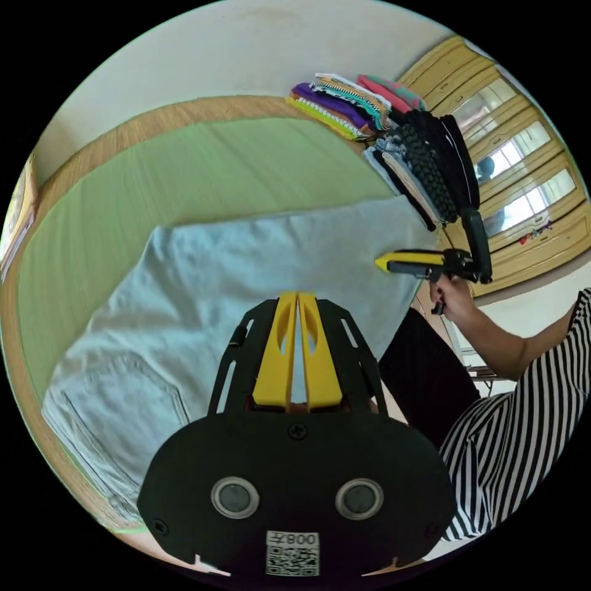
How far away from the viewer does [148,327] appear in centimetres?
17.0

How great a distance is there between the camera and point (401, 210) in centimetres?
47.7

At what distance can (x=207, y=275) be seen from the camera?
226mm

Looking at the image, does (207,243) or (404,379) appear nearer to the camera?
(207,243)

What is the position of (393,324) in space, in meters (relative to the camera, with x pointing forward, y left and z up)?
(0.300, -0.177, -0.046)

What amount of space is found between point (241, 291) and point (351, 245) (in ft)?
0.741

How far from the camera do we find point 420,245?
0.461 m

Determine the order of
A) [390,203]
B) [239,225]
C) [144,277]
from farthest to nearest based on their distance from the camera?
1. [390,203]
2. [239,225]
3. [144,277]

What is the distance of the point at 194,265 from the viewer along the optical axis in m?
0.221

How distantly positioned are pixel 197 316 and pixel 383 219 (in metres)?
0.475

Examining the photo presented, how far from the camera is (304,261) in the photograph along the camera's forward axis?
0.280m

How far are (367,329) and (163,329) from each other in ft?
1.015

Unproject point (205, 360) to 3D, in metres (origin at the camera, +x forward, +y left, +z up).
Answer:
(0.199, 0.122, -0.078)

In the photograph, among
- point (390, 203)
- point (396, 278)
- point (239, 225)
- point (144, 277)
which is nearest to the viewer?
point (144, 277)

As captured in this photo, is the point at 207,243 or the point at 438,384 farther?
the point at 438,384

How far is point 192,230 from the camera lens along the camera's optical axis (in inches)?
8.46

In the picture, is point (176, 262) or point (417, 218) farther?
point (417, 218)

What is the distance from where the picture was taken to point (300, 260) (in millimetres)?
279

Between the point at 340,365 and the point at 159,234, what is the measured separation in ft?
0.924

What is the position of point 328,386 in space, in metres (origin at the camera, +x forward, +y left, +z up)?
(0.066, -0.012, -0.036)

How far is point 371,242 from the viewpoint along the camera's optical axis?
0.349 m

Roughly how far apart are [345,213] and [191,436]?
416 mm
